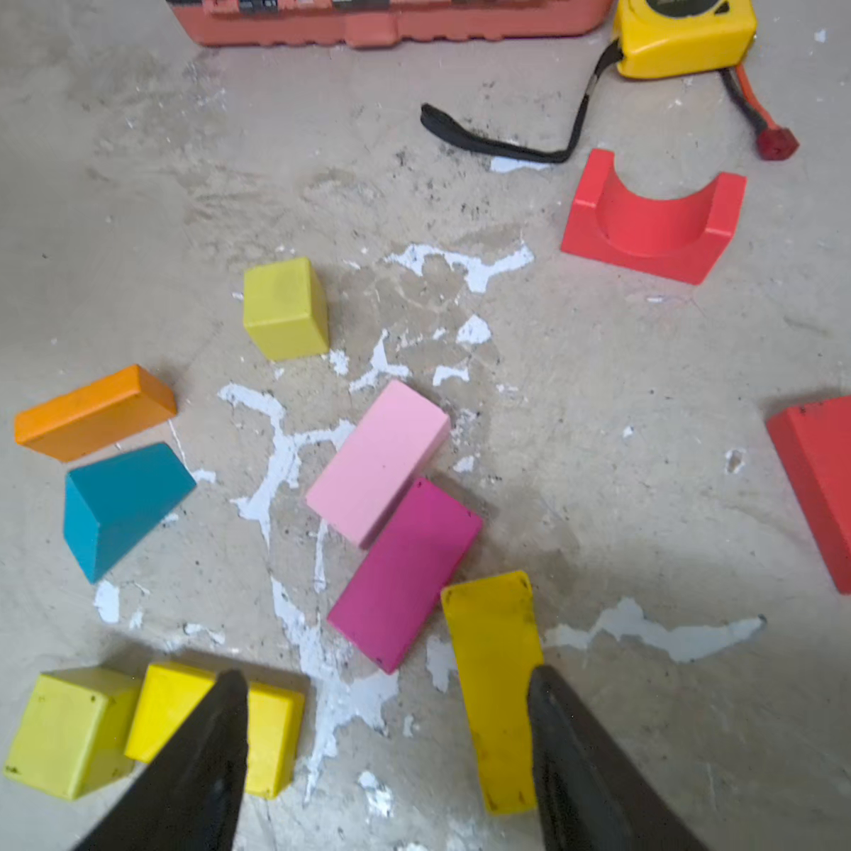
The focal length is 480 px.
Does the yellow arch at (493, 664) lie left or right of the jaws? Answer: Right
Report the distance the yellow arch at (493, 664) lies ahead of the fingertips along the gripper's heading. Give it in centimeters. Answer: 4.2 centimetres
